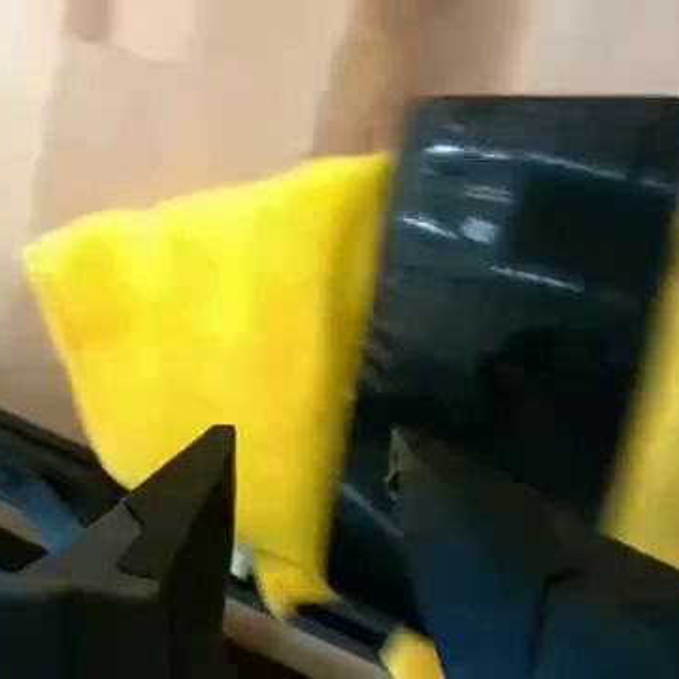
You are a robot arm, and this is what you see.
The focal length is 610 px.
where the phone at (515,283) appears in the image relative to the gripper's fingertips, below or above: above
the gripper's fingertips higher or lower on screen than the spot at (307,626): higher
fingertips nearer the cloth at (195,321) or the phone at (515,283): phone
